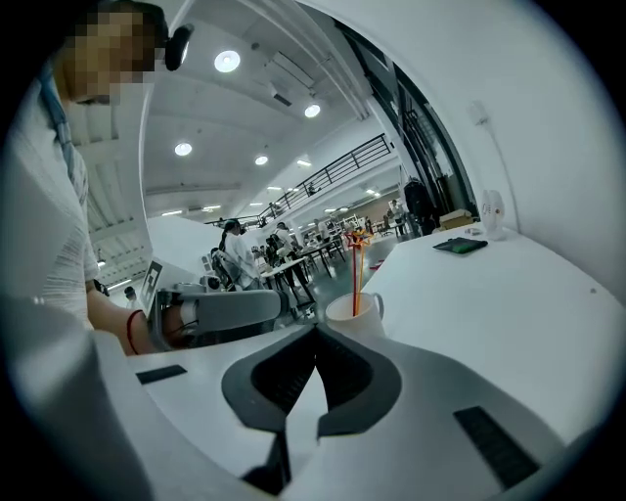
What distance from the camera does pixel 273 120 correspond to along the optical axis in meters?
3.603

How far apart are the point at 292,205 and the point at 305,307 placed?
4.891 meters

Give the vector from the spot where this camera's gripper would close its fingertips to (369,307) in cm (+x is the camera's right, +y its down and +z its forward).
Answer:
(8.6, 2.8, 9.5)

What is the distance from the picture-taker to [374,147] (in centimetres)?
413.7

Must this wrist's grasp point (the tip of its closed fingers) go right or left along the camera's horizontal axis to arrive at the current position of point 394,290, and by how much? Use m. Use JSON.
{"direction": "right", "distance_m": 0.240}

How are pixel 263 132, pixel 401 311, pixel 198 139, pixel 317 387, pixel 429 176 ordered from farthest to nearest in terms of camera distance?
pixel 263 132
pixel 198 139
pixel 429 176
pixel 401 311
pixel 317 387

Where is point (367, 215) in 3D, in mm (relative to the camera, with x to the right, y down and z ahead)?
(1929, -1349, 5204)

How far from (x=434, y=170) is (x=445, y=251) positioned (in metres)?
2.411

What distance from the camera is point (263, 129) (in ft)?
12.445

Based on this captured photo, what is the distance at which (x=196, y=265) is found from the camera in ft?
12.517

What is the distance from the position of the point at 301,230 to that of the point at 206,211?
14.996ft

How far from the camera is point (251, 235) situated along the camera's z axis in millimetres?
6274

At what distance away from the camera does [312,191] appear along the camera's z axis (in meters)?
5.661

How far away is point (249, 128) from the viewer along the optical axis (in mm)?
3552

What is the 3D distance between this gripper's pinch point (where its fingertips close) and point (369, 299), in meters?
0.157

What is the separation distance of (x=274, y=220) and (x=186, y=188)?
394.1cm

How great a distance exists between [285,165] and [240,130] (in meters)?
2.125

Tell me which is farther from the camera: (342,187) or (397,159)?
(342,187)

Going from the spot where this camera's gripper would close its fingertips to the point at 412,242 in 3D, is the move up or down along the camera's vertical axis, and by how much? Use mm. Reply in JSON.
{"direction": "up", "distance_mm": 115}

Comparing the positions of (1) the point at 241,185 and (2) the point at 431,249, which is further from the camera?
(1) the point at 241,185

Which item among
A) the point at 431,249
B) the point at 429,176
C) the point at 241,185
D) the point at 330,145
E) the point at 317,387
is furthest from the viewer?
the point at 241,185

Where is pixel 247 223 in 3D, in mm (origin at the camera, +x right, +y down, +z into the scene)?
(-3100, -1321, 6401)

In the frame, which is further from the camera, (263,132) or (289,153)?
(289,153)

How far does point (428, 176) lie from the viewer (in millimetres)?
2443

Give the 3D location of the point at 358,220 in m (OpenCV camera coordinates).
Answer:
(1.596, -1.162, 5.247)

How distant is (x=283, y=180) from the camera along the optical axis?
589.3cm

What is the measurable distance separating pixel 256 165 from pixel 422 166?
5.677m
